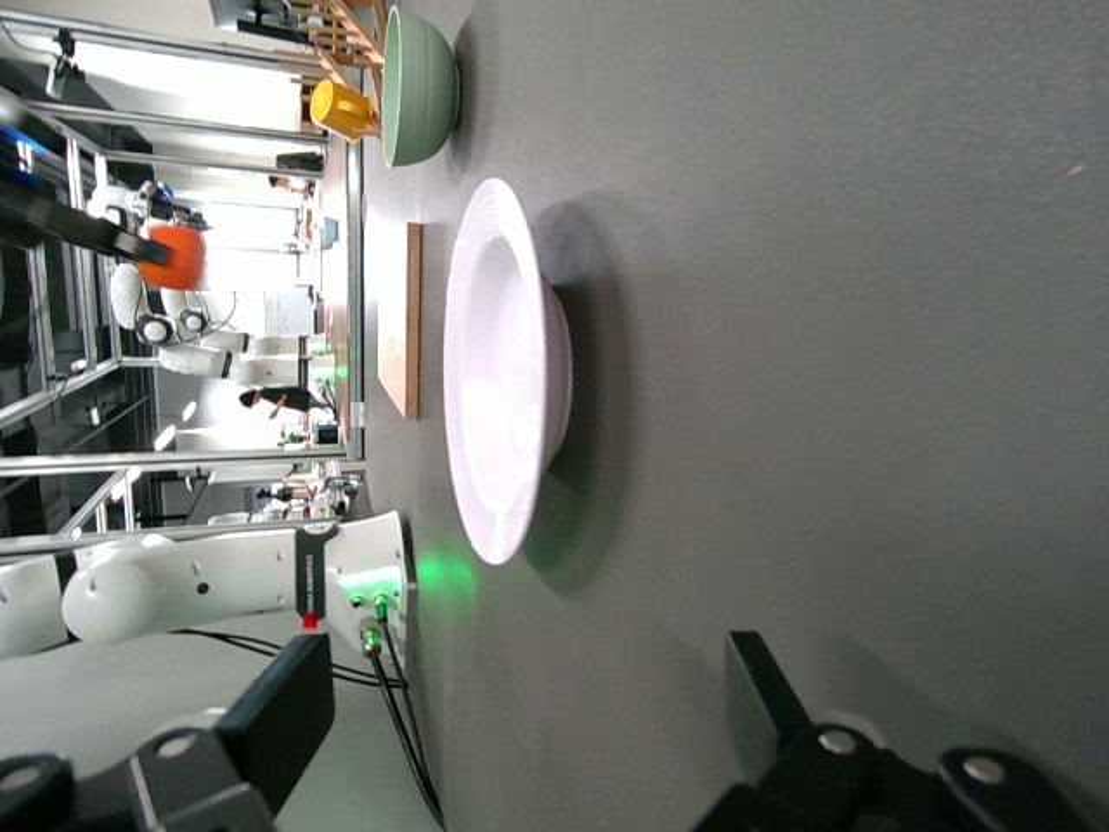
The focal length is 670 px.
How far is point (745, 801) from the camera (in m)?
0.08
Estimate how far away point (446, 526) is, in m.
0.67
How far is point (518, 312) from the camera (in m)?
0.41
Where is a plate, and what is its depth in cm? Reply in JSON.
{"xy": [505, 371], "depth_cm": 42.6}
